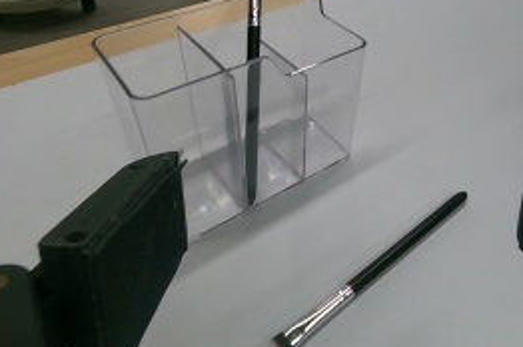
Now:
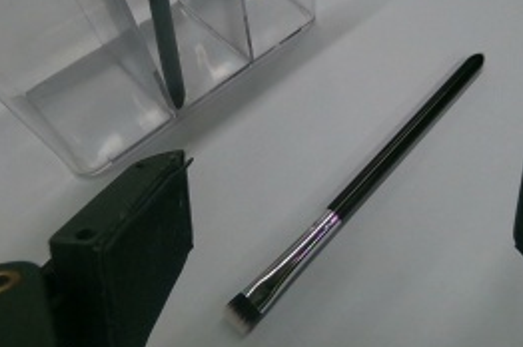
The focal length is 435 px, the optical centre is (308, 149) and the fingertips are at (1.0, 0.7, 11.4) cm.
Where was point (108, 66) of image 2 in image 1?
[204, 171]
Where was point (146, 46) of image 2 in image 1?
[239, 158]
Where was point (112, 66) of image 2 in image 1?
[206, 171]
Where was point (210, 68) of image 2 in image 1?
[273, 180]
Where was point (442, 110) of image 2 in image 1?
[434, 227]
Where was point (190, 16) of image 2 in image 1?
[265, 143]
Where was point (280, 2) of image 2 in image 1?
[326, 141]
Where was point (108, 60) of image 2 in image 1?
[205, 167]
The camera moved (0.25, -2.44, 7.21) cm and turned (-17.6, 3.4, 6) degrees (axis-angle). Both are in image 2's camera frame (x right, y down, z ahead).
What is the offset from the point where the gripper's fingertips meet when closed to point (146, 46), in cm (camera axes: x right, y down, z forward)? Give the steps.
In image 1: (239, 158)
Lens distortion: small
With the camera's turn undone = (239, 158) rotated by (17.6, -3.4, -6) degrees = (203, 30)
Shift in x = 203 - 146 = 57 px
Pixels from centre = 203 - 308 = -105 px
Depth = (focal length * move right - pixels from centre * move ahead) / shift = (435 * 0.25 - (-105) * 7.21) / 57 = (108.75 - (-757.05)) / 57 = 865.8 / 57 = 15.2 cm
Right of the camera = (x - centre x) * depth / focal length = (146 - 308) * 15.2 / 435 = -5.7 cm
Down from the camera = (y - centre y) * depth / focal length = (46 - 149) * 15.2 / 435 = -3.6 cm
Offset = (right, down, depth) - fingertips = (-5.7, -3.6, 15.2) - (1.0, 0.7, 11.4) = (-6.7, -4.3, 3.8) cm
Between the fingers? no
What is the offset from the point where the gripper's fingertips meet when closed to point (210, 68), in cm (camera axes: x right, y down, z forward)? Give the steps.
In image 1: (273, 180)
Lens distortion: small
With the camera's turn undone = (273, 180) rotated by (17.6, -3.4, -6) degrees = (242, 49)
Shift in x = 242 - 210 = 32 px
Pixels from centre = 242 - 308 = -66 px
Depth = (focal length * move right - pixels from centre * move ahead) / shift = (435 * 0.25 - (-66) * 7.21) / 32 = (108.75 - (-475.86)) / 32 = 584.61 / 32 = 18.3 cm
Right of the camera = (x - centre x) * depth / focal length = (210 - 308) * 18.3 / 435 = -4.1 cm
Down from the camera = (y - centre y) * depth / focal length = (68 - 149) * 18.3 / 435 = -3.4 cm
Offset = (right, down, depth) - fingertips = (-4.1, -3.4, 18.3) - (1.0, 0.7, 11.4) = (-5.1, -4.1, 6.9) cm
Between the fingers? no
